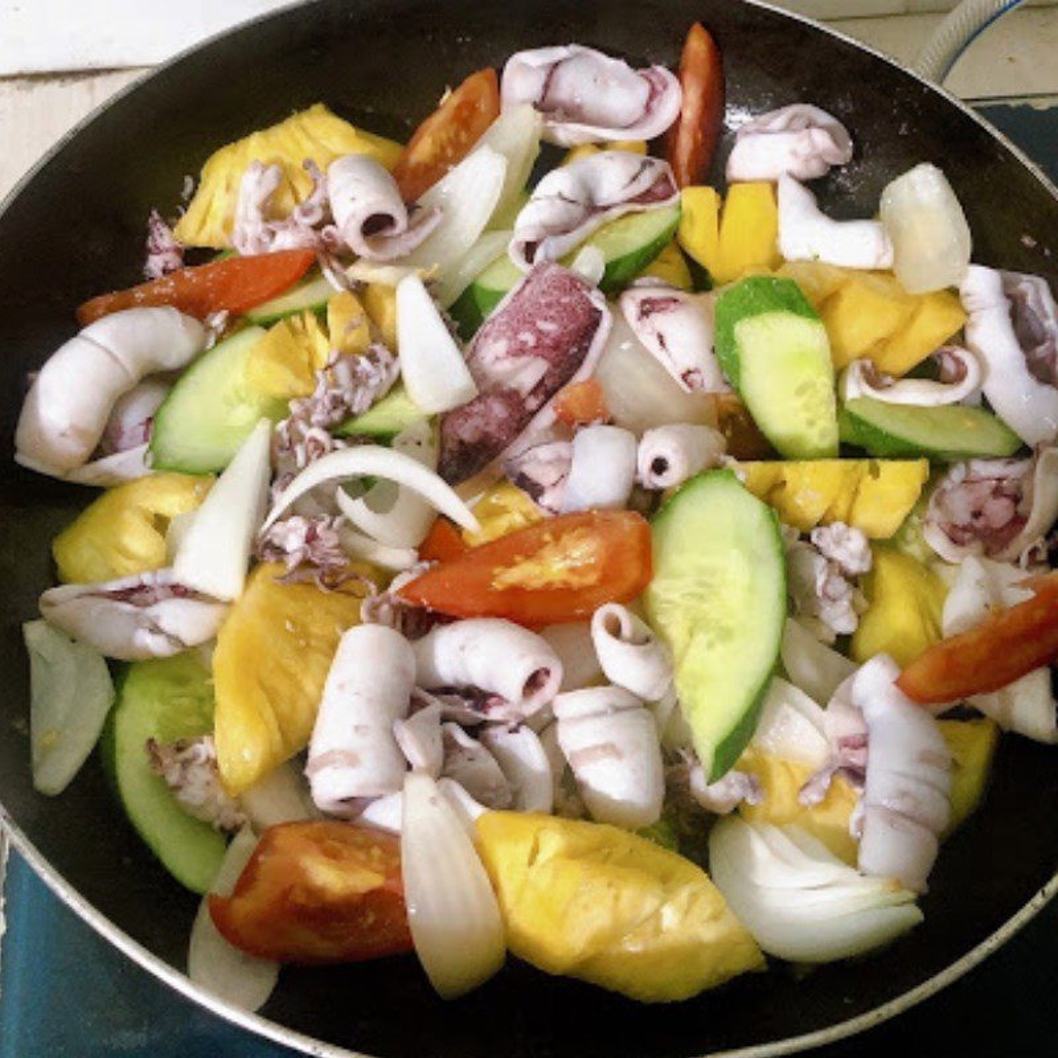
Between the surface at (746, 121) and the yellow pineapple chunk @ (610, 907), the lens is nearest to the yellow pineapple chunk @ (610, 907).
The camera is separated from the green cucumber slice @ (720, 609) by 53.3 cm.
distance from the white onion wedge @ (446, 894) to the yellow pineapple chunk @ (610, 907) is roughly 3.8 cm
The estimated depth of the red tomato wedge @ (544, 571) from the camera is 53.8 cm.
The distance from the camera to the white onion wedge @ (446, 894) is 49.0 cm.
